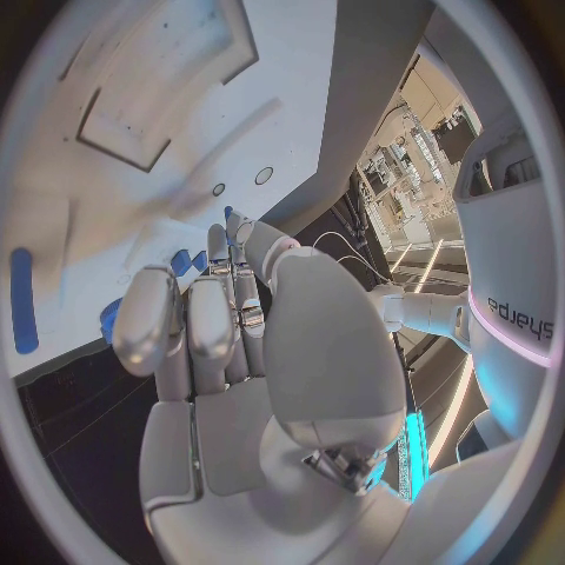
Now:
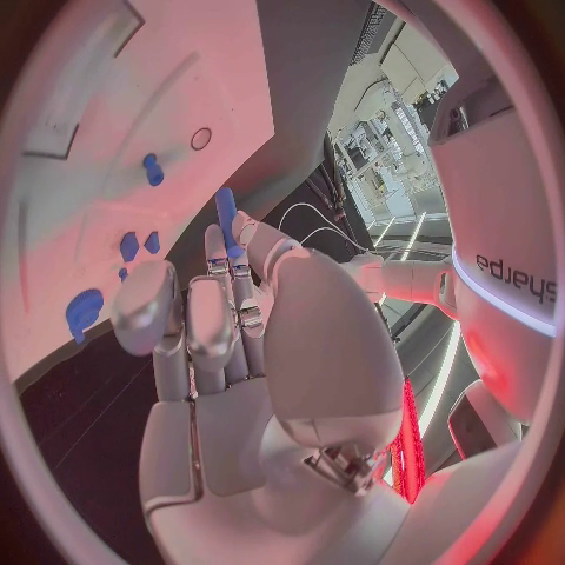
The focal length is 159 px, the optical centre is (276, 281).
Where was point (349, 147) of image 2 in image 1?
[367, 172]
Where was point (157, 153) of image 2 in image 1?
[226, 184]
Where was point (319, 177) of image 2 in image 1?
[343, 205]
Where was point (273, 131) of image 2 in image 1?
[316, 169]
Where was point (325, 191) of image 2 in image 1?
[348, 219]
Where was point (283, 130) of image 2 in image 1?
[322, 167]
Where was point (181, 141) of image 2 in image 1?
[249, 176]
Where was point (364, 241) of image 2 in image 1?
[382, 268]
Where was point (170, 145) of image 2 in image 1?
[238, 178]
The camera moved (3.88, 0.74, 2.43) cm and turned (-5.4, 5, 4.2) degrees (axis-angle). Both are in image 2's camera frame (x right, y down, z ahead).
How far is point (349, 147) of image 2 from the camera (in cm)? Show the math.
Match in image 1: (367, 172)
Lens distortion: too large to triangulate
Depth by eye ≈ 270.9 cm
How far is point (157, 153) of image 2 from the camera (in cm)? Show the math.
Match in image 1: (226, 184)
Lens distortion: too large to triangulate
Depth by eye ≈ 9.4 cm
